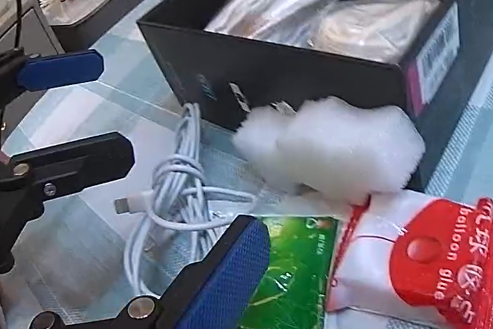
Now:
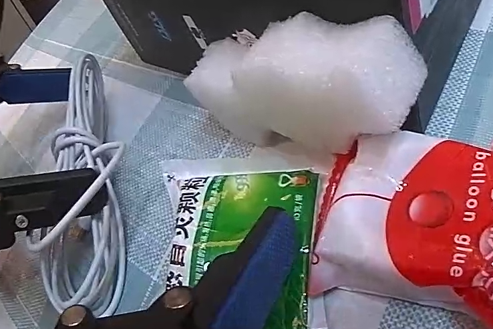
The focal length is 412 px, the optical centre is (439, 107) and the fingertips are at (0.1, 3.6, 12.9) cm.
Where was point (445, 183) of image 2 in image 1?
[436, 231]
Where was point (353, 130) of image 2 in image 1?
[368, 189]
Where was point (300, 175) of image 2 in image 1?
[324, 220]
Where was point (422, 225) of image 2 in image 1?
[416, 261]
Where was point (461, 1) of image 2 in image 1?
[459, 83]
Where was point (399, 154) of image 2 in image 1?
[403, 208]
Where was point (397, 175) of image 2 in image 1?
[400, 223]
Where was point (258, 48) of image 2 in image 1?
[297, 121]
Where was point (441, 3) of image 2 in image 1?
[440, 90]
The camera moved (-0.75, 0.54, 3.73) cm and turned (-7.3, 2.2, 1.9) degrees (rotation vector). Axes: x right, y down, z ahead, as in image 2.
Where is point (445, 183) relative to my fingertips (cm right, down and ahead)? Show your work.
In image 1: (436, 231)
Lens distortion: small
Corrected for the turn = (436, 231) rotated by (7.3, -2.2, -1.9) degrees = (424, 176)
Disparity in x = 424 - 445 = -21 px
Pixels from centre = 424 - 439 = -15 px
Depth = (focal length * move right - pixels from centre * move ahead) / disparity = (412 * (-0.75) - (-15) * 3.73) / (-21) = (-309 - (-55.95)) / (-21) = -253.05 / (-21) = 12.1 cm
Right of the camera = (x - centre x) * depth / focal length = (445 - 439) * 12.1 / 412 = 0.2 cm
Down from the camera = (y - centre y) * depth / focal length = (183 - 107) * 12.1 / 412 = 2.2 cm
Offset = (right, down, depth) - fingertips = (0.2, 2.2, 12.1) - (0.1, 3.6, 12.9) = (0.1, -1.4, -0.8) cm
Between the fingers? maybe
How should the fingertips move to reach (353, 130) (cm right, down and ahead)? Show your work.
In image 1: (368, 189)
Lens distortion: small
Corrected for the turn = (368, 189) rotated by (7.3, -2.2, -1.9) degrees = (355, 138)
Disparity in y = 138 - 130 = 8 px, too small to triangulate
Depth by eye: about 11.0 cm
Right of the camera = (x - centre x) * depth / focal length = (353 - 439) * 11.0 / 412 = -2.3 cm
Down from the camera = (y - centre y) * depth / focal length = (130 - 107) * 11.0 / 412 = 0.6 cm
Offset = (right, down, depth) - fingertips = (-2.3, 0.6, 11.0) - (0.1, 3.6, 12.9) = (-2.4, -3.0, -1.9) cm
Between the fingers? no
